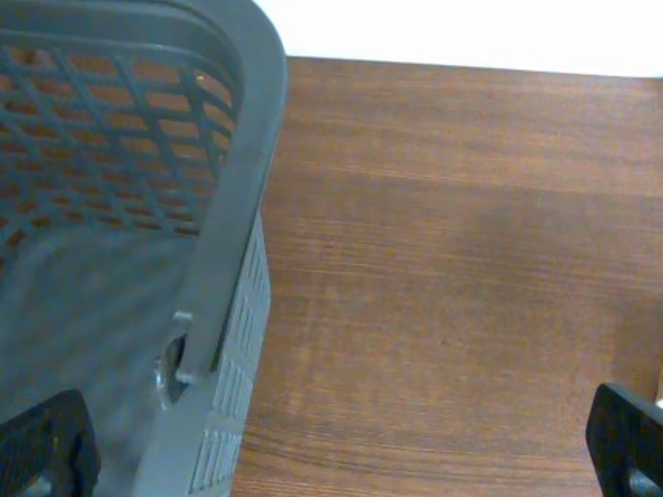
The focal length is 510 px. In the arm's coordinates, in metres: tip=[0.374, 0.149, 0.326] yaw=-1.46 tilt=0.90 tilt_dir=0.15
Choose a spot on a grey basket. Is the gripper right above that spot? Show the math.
Grey basket: pixel (67, 126)
Where the gripper would land: (360, 460)
Gap right in the image ≈ -0.188 m
Gap up in the image ≈ 0.193 m
Image right, in the arm's axes = (cos(yaw), sin(yaw)) = (cos(-1.46), sin(-1.46)) = (0.111, -0.994)
Image up, in the arm's axes = (-sin(yaw), cos(yaw)) = (0.994, 0.111)
Move = gap right × image right + gap up × image up = -0.188 × (0.111, -0.994) + 0.193 × (0.994, 0.111) = (0.171, 0.208) m
Target = tip + move = (0.374, 0.149) + (0.171, 0.208) = (0.545, 0.357) m
Length of the move = √(0.171² + 0.208²) = 0.269 m
Lined up (within 0.02 m)? 0.269 ≥ 0.02, so no
